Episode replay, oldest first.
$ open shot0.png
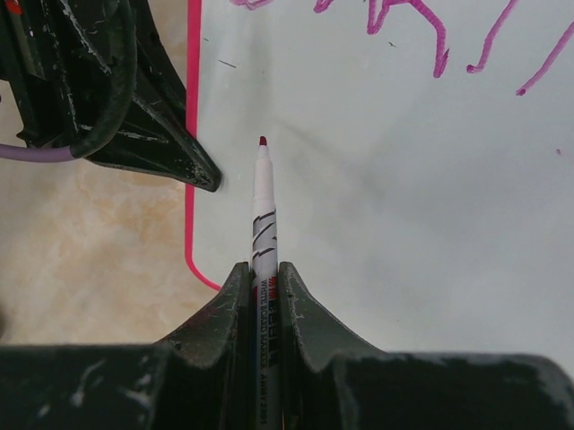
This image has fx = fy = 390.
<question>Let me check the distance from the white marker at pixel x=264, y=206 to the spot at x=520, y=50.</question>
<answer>About 0.102 meters.</answer>
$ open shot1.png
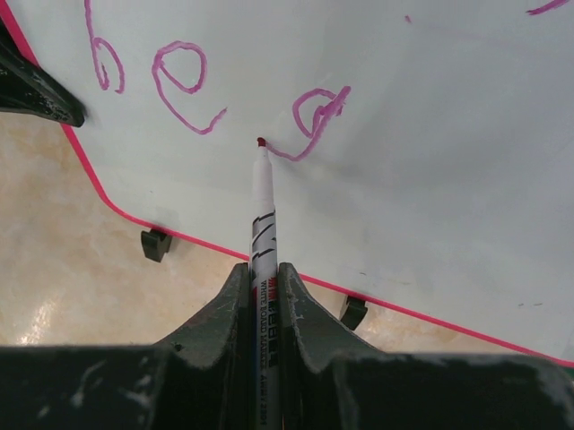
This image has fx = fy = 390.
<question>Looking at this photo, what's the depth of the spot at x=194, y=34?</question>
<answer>About 0.138 meters.</answer>
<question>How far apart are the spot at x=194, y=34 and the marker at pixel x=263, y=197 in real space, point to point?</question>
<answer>About 0.064 meters.</answer>
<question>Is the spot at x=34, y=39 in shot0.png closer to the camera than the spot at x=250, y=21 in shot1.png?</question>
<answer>No.</answer>
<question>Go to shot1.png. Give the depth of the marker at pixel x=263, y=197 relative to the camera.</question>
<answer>About 0.152 meters.</answer>
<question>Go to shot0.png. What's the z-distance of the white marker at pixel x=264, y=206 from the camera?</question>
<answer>About 0.148 meters.</answer>
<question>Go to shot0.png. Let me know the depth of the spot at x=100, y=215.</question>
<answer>About 0.335 meters.</answer>
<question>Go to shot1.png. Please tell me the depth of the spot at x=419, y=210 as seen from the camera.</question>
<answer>About 0.178 meters.</answer>
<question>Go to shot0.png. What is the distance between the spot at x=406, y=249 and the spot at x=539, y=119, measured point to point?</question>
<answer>About 0.087 meters.</answer>
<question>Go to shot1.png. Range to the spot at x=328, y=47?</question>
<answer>About 0.127 meters.</answer>
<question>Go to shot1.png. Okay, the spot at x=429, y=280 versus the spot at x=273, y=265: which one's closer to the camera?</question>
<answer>The spot at x=273, y=265.</answer>
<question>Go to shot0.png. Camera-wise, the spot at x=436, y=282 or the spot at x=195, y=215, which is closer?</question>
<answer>The spot at x=436, y=282.</answer>
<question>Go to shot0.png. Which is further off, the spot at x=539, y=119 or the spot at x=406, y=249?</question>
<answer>The spot at x=406, y=249.</answer>
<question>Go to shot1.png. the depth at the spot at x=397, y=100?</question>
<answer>About 0.135 meters.</answer>
